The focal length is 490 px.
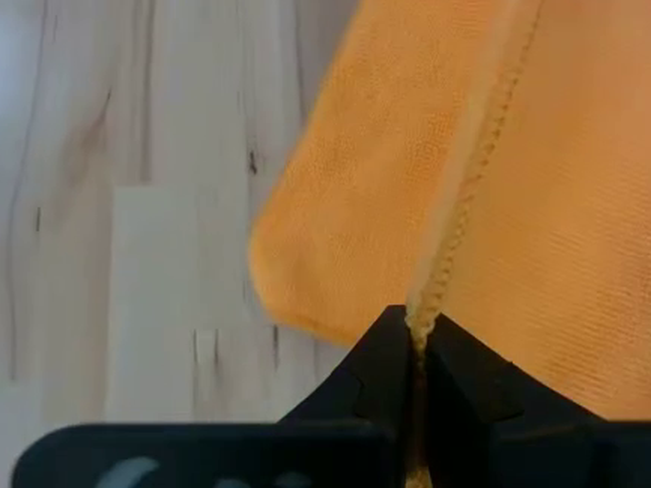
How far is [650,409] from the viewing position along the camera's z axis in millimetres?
136

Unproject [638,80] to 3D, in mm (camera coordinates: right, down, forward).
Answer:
(105, -55, 155)

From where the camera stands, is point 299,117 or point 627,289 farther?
point 299,117

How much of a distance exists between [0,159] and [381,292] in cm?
21.4

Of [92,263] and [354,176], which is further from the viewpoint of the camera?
[92,263]

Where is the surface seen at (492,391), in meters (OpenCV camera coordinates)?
(0.023, 0.020, 0.065)

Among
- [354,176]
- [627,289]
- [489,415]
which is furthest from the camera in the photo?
[354,176]

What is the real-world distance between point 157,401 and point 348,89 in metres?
0.15

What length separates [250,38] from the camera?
0.723 feet

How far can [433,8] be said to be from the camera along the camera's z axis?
0.19 m

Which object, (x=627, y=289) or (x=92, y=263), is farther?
(x=92, y=263)

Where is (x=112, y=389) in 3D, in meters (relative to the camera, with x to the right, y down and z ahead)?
(-0.090, 0.062, 0.214)

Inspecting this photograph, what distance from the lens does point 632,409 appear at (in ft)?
0.45

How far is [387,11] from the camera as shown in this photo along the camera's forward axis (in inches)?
7.60

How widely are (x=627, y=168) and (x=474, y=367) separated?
0.386ft

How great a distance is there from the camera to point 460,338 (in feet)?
0.28

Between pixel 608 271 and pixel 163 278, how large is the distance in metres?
0.17

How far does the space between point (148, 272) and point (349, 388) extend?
170mm

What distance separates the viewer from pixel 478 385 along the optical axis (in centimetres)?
6.7

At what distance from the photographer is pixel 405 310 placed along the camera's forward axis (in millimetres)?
101

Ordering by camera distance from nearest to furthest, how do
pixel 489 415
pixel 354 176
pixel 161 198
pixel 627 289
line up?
pixel 489 415 → pixel 627 289 → pixel 354 176 → pixel 161 198

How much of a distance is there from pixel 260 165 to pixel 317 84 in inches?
1.64

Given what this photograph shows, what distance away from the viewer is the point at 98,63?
249mm
